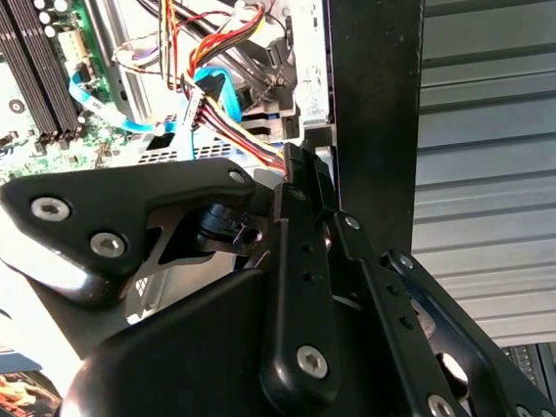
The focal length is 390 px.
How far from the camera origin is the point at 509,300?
1.580ft

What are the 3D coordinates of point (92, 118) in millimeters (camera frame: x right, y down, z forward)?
(-155, -75, 316)

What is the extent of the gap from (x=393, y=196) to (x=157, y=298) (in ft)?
0.567

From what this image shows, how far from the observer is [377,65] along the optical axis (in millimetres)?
151

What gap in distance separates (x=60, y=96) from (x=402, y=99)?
0.884 ft

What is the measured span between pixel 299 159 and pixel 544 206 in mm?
373

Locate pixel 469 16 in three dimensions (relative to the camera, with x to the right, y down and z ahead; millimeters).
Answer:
(153, -154, 306)

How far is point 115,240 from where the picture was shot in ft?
0.243

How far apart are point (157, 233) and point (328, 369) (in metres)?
0.053

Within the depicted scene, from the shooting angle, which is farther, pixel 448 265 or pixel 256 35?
pixel 448 265

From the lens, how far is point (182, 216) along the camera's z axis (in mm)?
100

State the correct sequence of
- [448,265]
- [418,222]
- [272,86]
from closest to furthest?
[272,86], [418,222], [448,265]

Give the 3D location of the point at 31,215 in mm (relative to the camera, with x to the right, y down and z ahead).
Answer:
(-44, 1, 68)

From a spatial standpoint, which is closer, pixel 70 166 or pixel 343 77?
pixel 343 77

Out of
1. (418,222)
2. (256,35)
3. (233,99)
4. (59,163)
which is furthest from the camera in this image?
(418,222)

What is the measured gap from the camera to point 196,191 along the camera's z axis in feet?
0.328

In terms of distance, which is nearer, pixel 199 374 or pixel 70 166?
pixel 199 374

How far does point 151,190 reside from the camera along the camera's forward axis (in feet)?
0.298

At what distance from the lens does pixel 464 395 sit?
0.097 m

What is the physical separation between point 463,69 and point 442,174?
0.102 m

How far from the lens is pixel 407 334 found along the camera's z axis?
85mm

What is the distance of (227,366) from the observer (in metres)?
0.065

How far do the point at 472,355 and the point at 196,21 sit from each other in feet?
0.768
